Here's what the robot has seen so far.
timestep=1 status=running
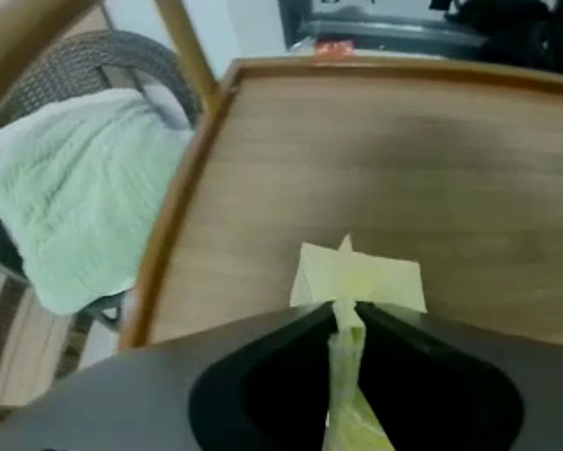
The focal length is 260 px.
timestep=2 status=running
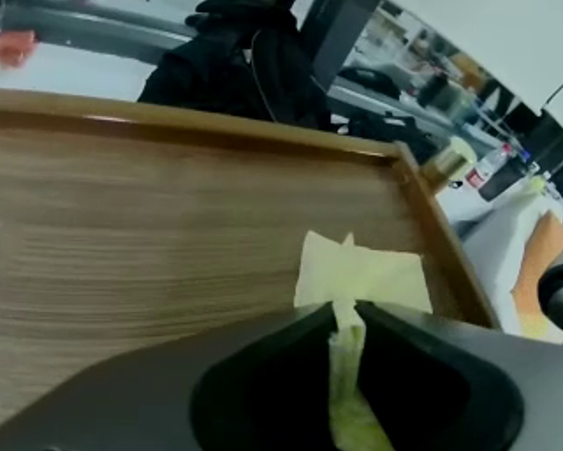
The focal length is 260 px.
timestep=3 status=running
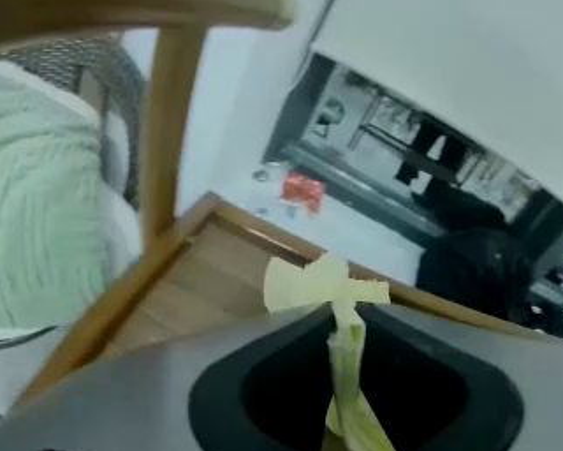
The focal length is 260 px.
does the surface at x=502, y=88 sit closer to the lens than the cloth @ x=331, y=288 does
no
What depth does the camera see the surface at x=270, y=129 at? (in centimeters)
67.0
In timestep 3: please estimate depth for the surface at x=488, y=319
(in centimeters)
16.2
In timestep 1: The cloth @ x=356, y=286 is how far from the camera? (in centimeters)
12.0
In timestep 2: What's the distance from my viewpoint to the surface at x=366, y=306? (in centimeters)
10.1
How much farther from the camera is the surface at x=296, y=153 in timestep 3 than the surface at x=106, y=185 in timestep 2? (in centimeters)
68.9
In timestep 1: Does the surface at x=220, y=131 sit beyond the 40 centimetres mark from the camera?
no
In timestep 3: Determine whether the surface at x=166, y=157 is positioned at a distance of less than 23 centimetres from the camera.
yes
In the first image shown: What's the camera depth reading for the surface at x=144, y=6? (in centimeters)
45.5
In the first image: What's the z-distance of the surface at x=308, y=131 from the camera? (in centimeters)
17.5
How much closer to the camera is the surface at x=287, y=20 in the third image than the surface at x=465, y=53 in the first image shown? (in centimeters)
42.0
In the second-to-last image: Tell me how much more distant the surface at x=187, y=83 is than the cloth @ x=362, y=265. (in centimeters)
32.2
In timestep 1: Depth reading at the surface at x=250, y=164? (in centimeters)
17.4
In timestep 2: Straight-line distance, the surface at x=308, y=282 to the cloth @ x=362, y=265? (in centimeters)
2.8
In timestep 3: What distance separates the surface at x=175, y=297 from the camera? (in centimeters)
13.5
